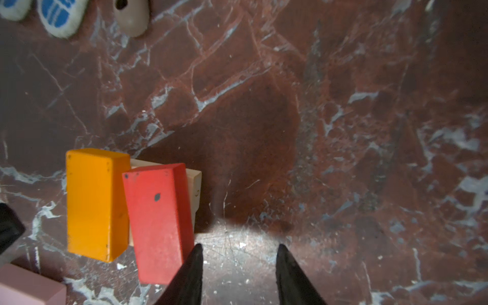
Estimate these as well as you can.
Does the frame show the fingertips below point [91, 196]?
Yes
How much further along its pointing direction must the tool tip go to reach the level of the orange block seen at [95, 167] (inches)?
0.7 inches
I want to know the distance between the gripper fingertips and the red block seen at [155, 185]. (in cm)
5.4 centimeters
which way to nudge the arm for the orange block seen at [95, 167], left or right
Left
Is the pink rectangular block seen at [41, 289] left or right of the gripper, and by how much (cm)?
Left 15.6 centimeters
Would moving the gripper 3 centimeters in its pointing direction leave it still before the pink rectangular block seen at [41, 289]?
No
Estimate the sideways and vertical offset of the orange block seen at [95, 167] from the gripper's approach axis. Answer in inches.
Left 2.9 inches / up 1.6 inches
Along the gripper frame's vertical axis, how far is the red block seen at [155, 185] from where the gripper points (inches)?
Up 1.4 inches
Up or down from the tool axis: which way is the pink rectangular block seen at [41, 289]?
Down
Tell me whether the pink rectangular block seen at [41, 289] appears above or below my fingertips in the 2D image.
Below
